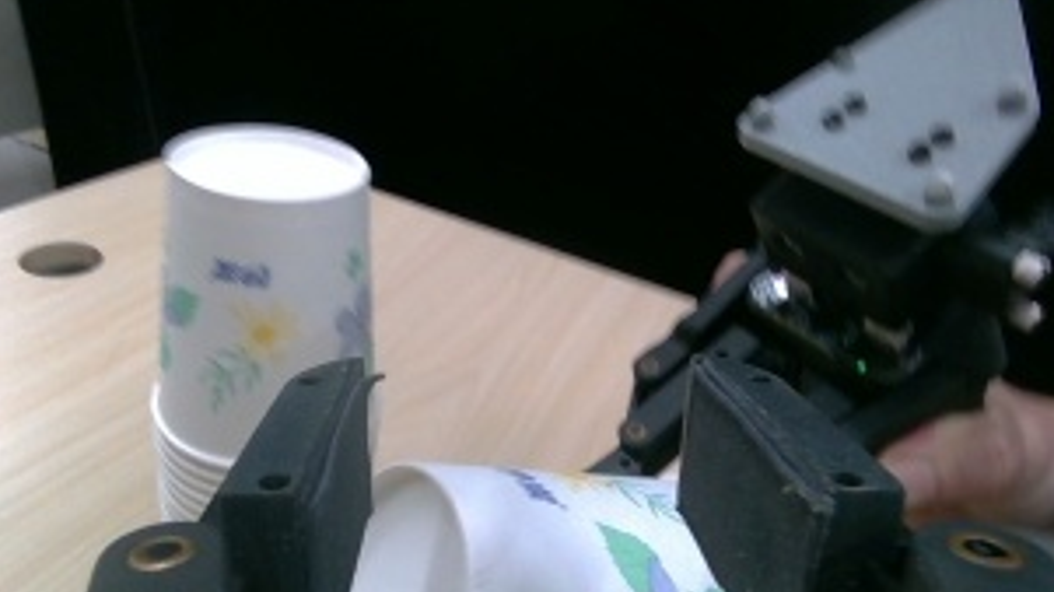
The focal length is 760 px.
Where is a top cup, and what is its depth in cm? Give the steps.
Pixel: (267, 264)
Edge pixels: (165, 288), (368, 294)
Size in the image = √((368 - 165)² + (294 - 288)²) = 203 px
Physical size ≈ 5.4 cm
Depth = focal length · physical size / size in the image = 760 · 5.4 / 203 = 20.2 cm
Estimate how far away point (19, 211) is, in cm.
53.6
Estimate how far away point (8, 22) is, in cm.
166.5
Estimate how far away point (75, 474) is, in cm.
34.0
